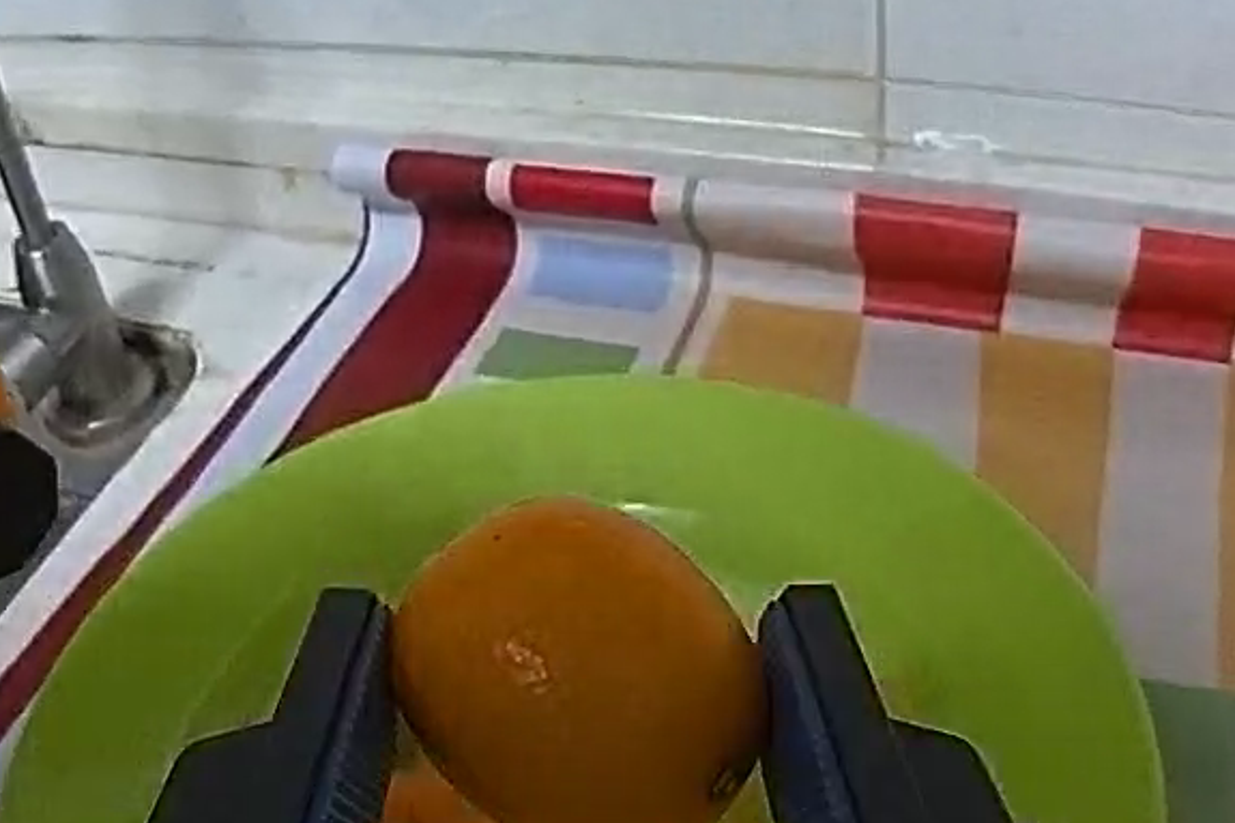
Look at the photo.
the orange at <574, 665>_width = 1.3 inches
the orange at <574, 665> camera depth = 4.2 inches
